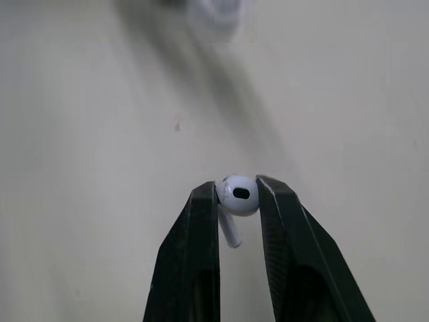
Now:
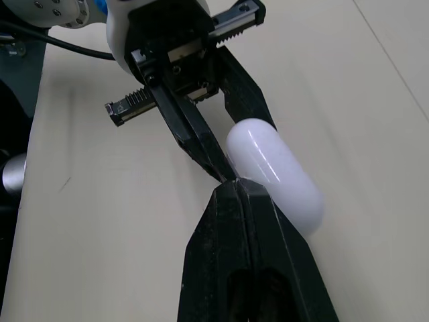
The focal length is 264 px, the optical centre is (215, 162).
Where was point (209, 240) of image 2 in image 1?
on the gripper
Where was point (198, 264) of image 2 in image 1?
on the gripper
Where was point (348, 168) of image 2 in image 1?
[275, 51]
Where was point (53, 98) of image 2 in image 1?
out of view
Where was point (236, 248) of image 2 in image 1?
on the gripper
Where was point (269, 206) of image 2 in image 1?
on the gripper
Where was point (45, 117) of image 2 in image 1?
out of view
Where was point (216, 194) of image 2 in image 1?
on the gripper
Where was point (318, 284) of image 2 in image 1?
on the gripper
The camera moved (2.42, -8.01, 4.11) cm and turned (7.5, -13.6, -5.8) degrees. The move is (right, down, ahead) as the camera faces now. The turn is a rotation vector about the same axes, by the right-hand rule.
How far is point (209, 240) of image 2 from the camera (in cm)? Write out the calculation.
Match in image 1: it moves with the camera, so can't triangulate
Depth by eye ~ 6.6 cm
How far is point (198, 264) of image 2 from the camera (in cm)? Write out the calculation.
Match in image 1: it moves with the camera, so can't triangulate
Depth by eye ~ 6.1 cm
